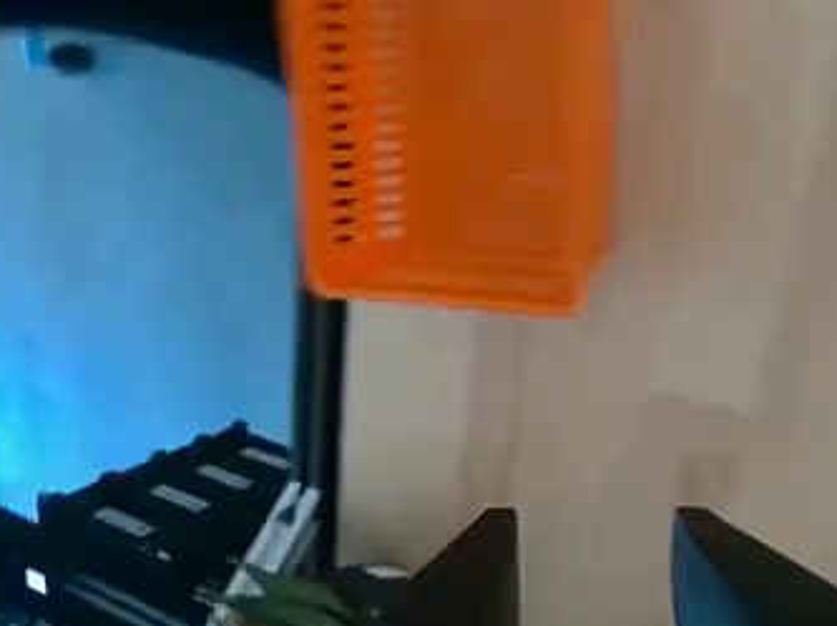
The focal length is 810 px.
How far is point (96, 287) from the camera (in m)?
1.249
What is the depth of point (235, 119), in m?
1.044
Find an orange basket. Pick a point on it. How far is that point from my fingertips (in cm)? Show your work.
Where the fingertips would meet: at (603, 545), depth ≈ 10.9 cm
Orange basket: at (446, 49), depth ≈ 32.2 cm
Forward = object depth - fingertip depth = 32.2 - 10.9 = 21.3 cm
Right of the fingertips ≈ -4.2 cm
Down from the fingertips ≈ -16.1 cm
Straight-line distance = √(forward² + right² + down²) = √(21.3² + (-4.2)² + (-16.1)²) = 27.0 cm
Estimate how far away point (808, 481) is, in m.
0.308
